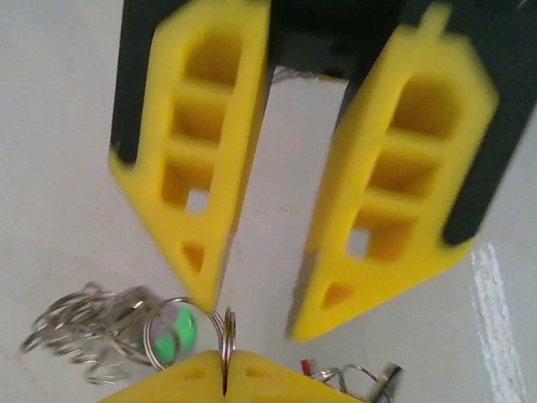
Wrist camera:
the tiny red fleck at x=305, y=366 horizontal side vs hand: Right.
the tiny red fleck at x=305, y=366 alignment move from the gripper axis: Right: 4.3 cm / down: 9.0 cm.
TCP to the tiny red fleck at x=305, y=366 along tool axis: 9.2 cm.
